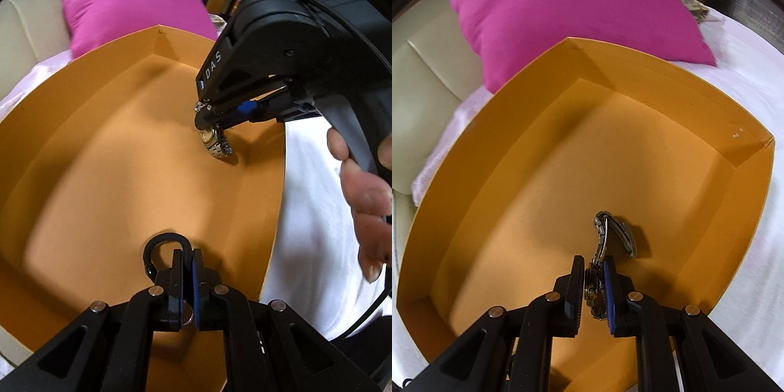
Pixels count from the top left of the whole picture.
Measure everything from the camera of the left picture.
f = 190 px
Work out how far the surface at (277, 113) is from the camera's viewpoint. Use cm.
About 13.1 cm.
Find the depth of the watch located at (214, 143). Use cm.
About 17.5 cm from the camera.
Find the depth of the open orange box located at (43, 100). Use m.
I'd say 0.099 m.
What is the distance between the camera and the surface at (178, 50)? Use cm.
Looks like 23.1 cm.
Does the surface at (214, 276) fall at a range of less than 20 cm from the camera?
Yes.
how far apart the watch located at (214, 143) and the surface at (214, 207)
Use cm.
Best guess: 6.3 cm.
